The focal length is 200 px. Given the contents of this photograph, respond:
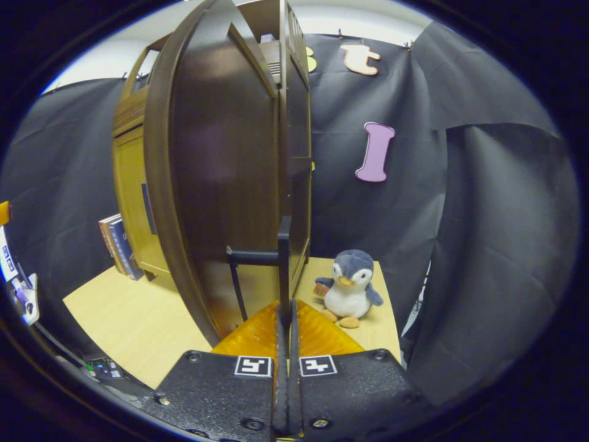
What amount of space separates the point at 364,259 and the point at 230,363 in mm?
258

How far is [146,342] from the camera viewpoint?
216mm

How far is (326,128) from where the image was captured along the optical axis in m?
0.532

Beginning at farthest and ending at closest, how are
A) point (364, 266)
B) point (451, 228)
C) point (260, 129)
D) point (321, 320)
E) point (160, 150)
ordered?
point (451, 228) → point (364, 266) → point (260, 129) → point (321, 320) → point (160, 150)

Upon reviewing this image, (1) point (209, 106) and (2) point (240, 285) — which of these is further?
(2) point (240, 285)

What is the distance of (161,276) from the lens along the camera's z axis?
1.456 feet

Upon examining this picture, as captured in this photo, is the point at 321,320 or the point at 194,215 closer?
the point at 194,215

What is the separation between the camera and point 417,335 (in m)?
0.475

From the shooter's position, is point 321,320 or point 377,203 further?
point 377,203

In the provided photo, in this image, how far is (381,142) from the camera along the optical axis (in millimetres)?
516

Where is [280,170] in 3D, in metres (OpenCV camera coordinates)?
(-0.017, -0.068, 0.227)

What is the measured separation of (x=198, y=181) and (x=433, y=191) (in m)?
0.668

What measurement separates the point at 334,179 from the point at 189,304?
1.845 feet

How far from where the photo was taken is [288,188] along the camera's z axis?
240 mm

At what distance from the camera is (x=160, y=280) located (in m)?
0.429

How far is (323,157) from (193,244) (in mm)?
549

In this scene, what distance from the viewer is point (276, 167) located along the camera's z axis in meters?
0.222

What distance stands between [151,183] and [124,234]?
1.612ft

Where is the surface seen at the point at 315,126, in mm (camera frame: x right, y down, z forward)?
(67, -328, 533)

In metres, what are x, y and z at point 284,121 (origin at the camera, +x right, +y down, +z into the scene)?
(-0.010, -0.134, 0.205)

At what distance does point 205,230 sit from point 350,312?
0.310 meters

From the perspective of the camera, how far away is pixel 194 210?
0.091 meters

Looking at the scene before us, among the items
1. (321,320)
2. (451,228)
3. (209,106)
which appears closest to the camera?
(209,106)
